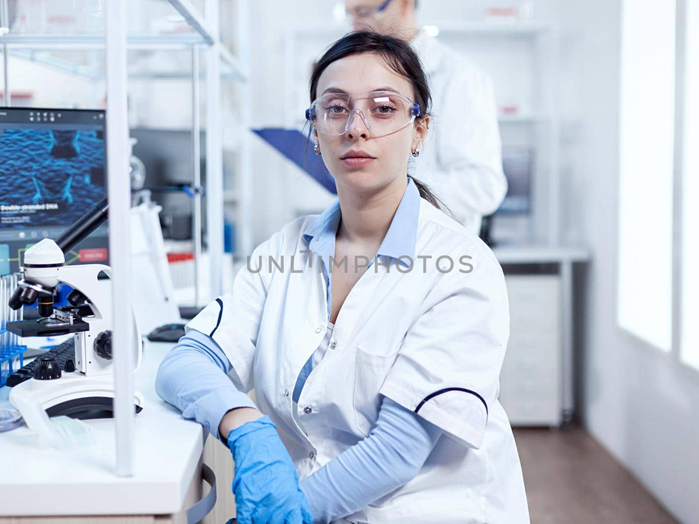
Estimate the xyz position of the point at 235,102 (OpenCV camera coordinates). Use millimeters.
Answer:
(-527, -738, 3187)

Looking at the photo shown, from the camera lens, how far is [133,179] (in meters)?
1.82

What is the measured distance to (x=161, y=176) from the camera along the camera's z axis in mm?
2111

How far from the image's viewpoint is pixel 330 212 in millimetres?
1266

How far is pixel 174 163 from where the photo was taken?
2144mm

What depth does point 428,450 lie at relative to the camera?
998 millimetres

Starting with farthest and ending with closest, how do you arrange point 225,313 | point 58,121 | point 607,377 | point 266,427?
point 607,377
point 58,121
point 225,313
point 266,427

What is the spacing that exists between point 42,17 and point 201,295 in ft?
2.68

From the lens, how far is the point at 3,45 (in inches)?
61.9

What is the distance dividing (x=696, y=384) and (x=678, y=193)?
602 millimetres

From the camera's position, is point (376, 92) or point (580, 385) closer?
point (376, 92)

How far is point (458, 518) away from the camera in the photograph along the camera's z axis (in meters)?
1.01

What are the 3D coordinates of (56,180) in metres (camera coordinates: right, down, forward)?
(-0.61, -0.17, 1.45)

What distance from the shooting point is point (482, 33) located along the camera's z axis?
3.57 m

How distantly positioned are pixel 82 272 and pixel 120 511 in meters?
0.36

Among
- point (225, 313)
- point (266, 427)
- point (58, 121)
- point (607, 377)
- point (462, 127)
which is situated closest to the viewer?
point (266, 427)

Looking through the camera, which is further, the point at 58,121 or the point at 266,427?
the point at 58,121

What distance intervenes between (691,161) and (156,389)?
1.81 meters

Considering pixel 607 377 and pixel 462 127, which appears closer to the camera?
pixel 462 127

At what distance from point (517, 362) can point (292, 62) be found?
184 cm

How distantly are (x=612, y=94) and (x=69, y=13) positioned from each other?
2.15m

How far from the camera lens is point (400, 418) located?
985mm

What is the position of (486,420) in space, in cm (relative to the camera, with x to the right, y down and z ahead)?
(19, 23, 98)
